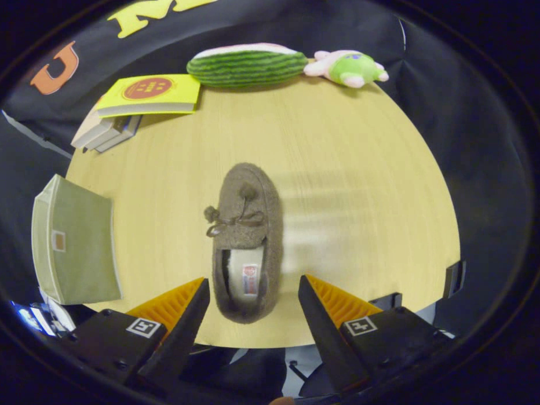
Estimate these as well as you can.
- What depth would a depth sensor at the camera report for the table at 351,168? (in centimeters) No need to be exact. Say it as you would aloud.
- Twenty-seven centimetres.
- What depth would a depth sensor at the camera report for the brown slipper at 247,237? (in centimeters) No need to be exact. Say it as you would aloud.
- Nineteen centimetres.
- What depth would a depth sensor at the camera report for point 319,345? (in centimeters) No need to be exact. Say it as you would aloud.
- Eight centimetres.
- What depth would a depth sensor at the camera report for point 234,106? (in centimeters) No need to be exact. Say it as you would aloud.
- Thirty-six centimetres.
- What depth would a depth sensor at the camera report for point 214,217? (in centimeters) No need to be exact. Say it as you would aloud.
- Twenty-one centimetres.
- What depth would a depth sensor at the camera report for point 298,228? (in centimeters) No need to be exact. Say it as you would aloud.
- Twenty-six centimetres.
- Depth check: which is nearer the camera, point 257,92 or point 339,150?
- Point 339,150.
